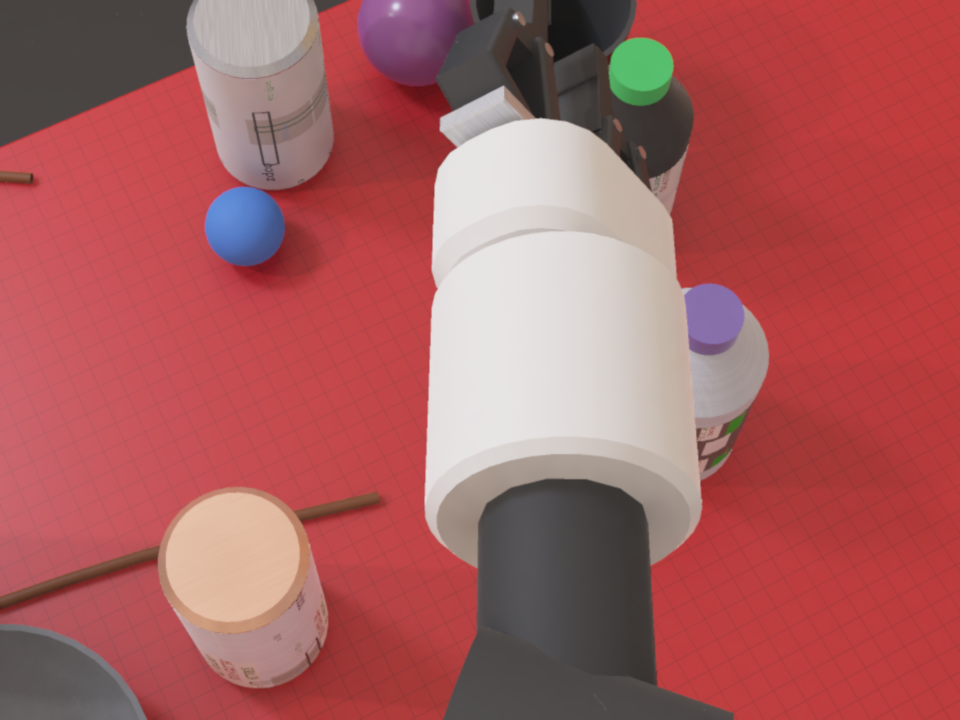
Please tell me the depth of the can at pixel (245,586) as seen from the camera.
about 704 mm

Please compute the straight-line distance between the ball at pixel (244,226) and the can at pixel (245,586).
about 233 mm

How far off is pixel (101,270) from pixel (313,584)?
about 257 mm

